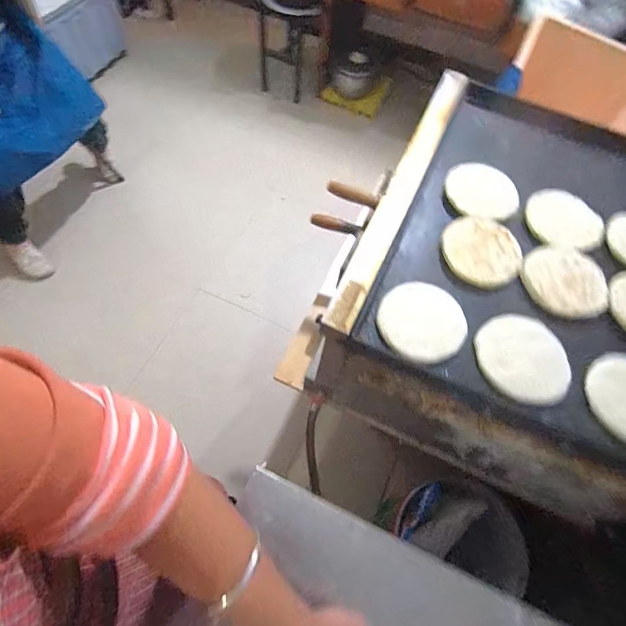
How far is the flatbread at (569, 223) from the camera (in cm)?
66.0
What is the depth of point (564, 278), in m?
0.606
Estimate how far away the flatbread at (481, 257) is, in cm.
62.8
